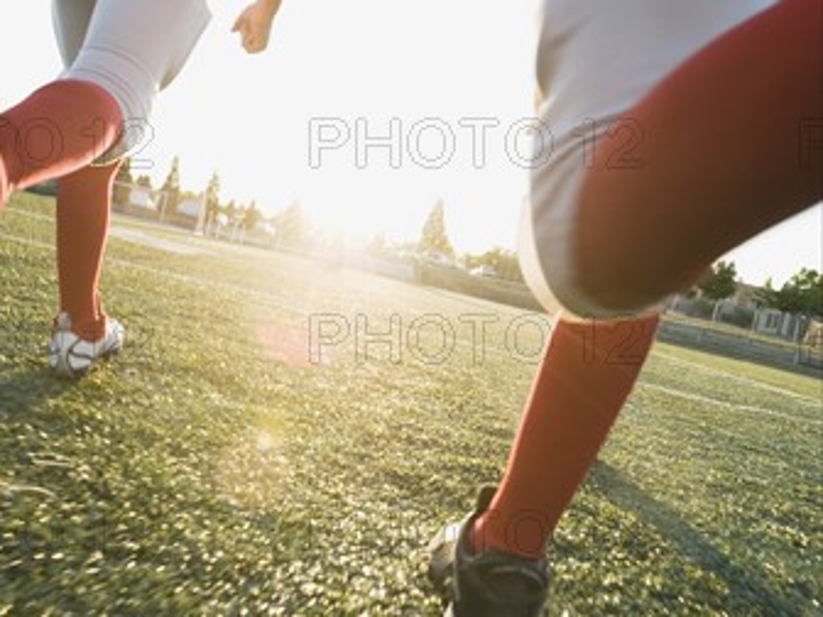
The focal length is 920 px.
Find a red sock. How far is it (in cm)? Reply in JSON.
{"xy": [562, 429], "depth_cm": 88.0}
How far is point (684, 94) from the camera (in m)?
0.66
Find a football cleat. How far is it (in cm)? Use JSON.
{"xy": [488, 593], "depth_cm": 82.7}
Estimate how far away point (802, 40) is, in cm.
61.8
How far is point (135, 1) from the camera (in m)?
1.19
